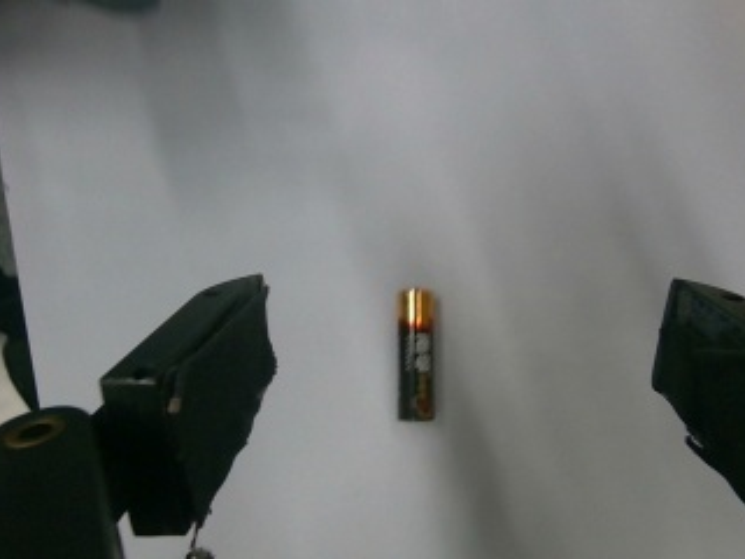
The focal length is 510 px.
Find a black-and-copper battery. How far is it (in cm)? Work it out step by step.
Pixel: (417, 303)
Edges: (416, 289), (416, 420)
Span in pixels = 420 − 289 = 131 px
Physical span ≈ 4.9 cm
Distance from the camera = focal length × physical span / span in pixels = 510 × 4.9 / 131 = 19.1 cm
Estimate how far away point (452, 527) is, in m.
0.190
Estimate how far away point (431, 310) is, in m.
0.197
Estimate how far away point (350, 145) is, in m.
0.221
